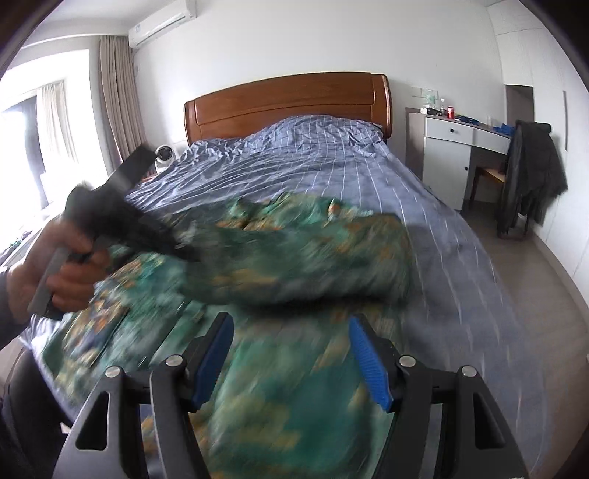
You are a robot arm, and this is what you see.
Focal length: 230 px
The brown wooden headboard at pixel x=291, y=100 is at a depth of 1.50 metres.
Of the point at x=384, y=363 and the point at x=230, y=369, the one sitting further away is the point at x=230, y=369.
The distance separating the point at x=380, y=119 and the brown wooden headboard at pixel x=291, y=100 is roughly 0.72 metres.
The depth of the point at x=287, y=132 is 1.35 metres.
